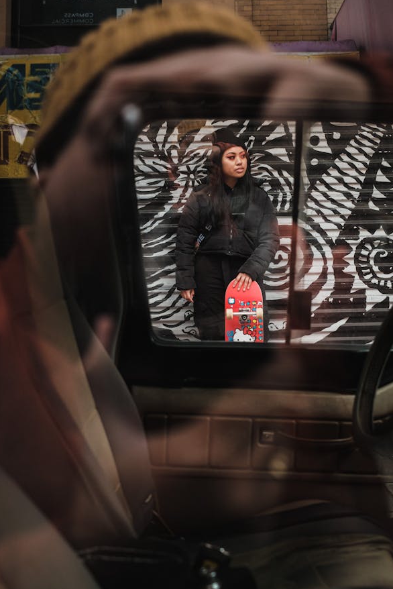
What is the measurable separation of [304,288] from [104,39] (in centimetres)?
182

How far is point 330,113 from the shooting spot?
83.4 inches

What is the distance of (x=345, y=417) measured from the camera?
237 cm

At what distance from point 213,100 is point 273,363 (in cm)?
101

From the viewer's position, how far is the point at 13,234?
120cm

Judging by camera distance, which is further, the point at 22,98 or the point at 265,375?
the point at 265,375

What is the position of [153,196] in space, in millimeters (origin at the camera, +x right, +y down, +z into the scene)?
(-194, -449, 2848)

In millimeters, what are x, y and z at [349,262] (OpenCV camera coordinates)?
(1501, -312, 6080)

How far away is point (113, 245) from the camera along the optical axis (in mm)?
2219

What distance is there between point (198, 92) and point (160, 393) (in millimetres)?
1151

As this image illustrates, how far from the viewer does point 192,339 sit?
2581 millimetres

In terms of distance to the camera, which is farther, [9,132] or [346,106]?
[346,106]

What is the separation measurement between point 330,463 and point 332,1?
6.79m

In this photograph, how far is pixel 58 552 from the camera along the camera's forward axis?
3.20 feet

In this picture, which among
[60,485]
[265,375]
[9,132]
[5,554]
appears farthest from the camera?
[265,375]

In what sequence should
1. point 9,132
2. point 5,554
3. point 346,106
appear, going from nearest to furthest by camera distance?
point 5,554 → point 9,132 → point 346,106

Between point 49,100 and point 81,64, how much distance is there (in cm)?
9

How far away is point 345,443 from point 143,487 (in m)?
0.95

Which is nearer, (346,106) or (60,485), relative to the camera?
(60,485)

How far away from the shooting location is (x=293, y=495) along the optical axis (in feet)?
7.75

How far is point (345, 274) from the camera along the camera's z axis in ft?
19.0

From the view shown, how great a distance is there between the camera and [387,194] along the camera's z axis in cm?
653

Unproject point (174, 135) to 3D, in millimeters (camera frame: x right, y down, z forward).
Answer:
(-98, -710, 2775)
